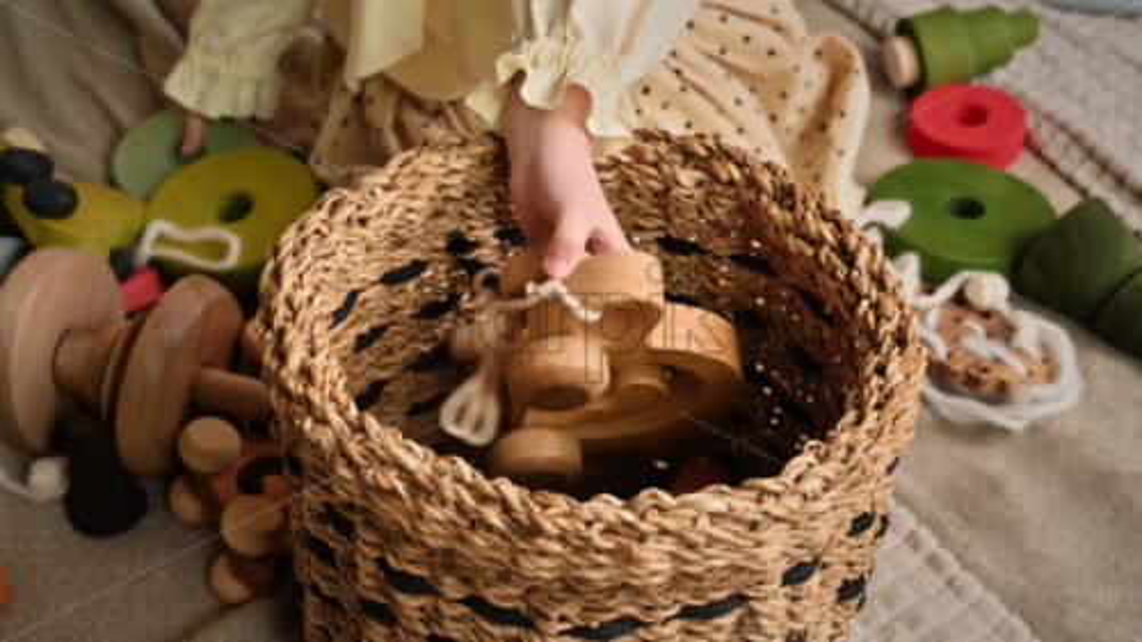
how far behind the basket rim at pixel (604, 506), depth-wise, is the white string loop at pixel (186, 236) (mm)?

By about 335 millimeters.

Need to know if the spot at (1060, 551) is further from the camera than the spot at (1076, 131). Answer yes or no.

No.

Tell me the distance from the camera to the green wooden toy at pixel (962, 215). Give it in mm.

Depth: 1215 millimeters.

